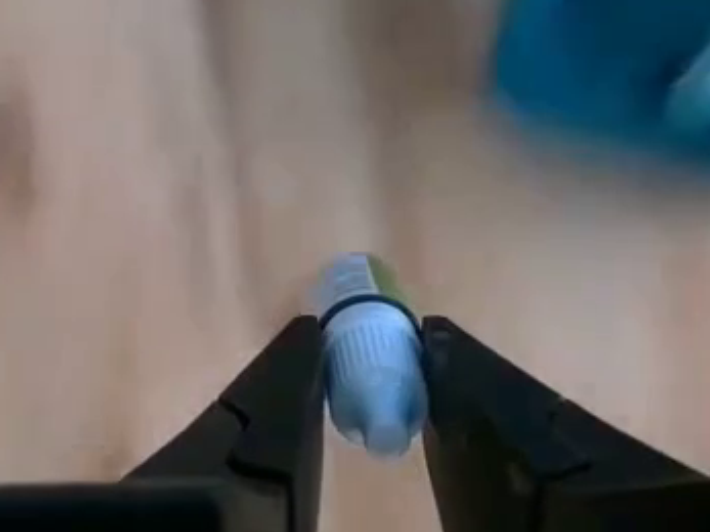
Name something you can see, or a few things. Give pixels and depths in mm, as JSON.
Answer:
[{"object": "food coloring bottle", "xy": [367, 367], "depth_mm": 92}]

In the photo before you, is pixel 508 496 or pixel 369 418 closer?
pixel 508 496

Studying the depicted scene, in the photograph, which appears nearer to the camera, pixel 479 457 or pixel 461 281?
pixel 479 457

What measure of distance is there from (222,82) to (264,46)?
0.018 meters

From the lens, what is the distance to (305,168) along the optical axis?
0.207 meters

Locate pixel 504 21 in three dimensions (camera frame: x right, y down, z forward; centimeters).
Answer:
(4.8, -7.9, 21.4)

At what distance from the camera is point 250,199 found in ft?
0.673

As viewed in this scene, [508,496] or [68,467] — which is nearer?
[508,496]

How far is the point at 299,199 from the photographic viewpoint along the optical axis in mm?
207

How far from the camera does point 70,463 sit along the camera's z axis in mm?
201

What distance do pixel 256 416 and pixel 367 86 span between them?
6.15 inches

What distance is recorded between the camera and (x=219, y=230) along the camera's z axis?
0.204 meters

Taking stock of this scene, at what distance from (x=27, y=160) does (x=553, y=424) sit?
179mm

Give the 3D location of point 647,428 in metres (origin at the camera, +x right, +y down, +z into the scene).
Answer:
(0.095, 0.053, 0.226)

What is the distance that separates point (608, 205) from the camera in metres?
0.221

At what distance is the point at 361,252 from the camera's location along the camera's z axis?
21.0 cm

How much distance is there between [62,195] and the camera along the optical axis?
19.7cm
